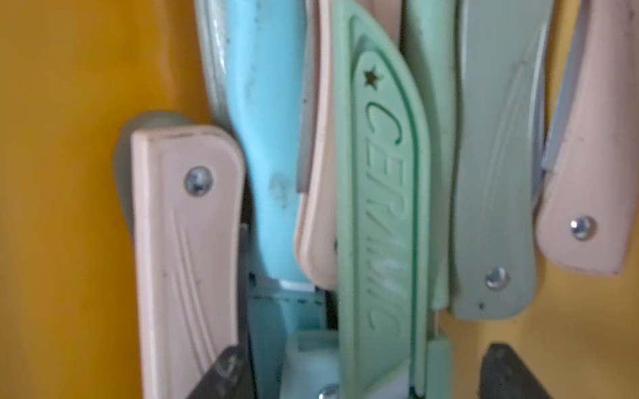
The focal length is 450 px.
Question: Kindly provide the distance between the green knife marked CERAMIC located at (x=383, y=204) and pixel (x=262, y=112). Tell me briefly.
Answer: Just about 3.1 centimetres.

Question: Let me know the depth of the green knife marked CERAMIC located at (x=383, y=204). Tell me briefly.
Answer: Estimated at 9.5 centimetres.

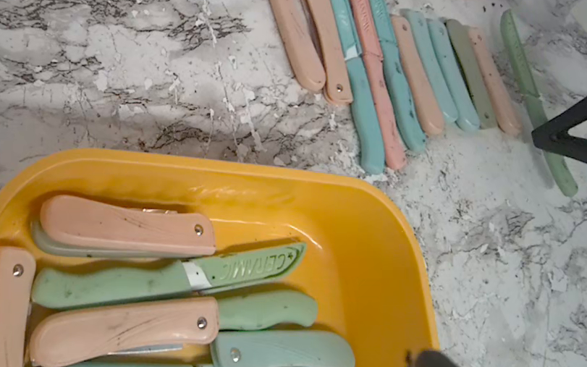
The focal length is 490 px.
Question: Kindly provide the distance between pixel (x=510, y=249) and the yellow box located at (x=373, y=247). Tell me briefly.
Answer: Just about 21.0 centimetres.

Question: Let me know the depth of the yellow box located at (x=373, y=247). Tell me briefly.
Answer: Estimated at 31.7 centimetres.

